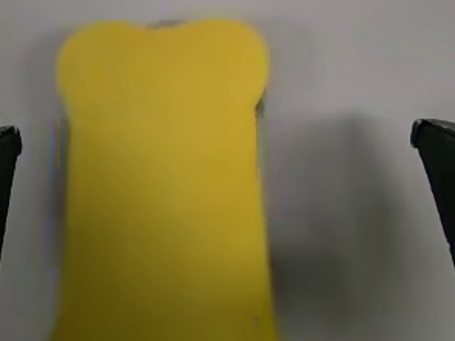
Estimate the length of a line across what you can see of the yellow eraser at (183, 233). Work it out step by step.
Actual span ≈ 3.3 cm
Edge pixels: (65, 239), (264, 229)
Apparent span = √((264 - 65)² + (239 - 229)²) = 199 px
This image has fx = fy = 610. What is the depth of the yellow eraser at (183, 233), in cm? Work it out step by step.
Distance from the camera = focal length · actual span / apparent span = 610 · 3.3 / 199 = 10.1 cm
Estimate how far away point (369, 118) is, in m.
0.121
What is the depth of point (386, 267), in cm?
11.1
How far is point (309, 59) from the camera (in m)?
0.125
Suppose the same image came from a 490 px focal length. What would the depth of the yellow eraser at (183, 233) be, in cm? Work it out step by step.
Distance from the camera = focal length · actual span / apparent span = 490 · 3.3 / 199 = 8.1 cm
